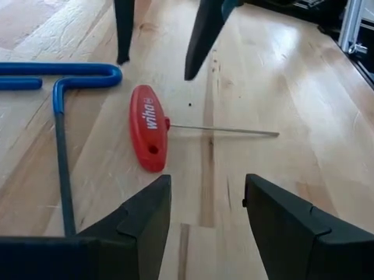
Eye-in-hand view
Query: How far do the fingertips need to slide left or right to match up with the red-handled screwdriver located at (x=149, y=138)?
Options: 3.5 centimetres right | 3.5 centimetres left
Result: 3.5 centimetres left
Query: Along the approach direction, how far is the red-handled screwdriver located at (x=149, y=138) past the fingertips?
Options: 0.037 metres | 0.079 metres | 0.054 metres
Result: 0.054 metres
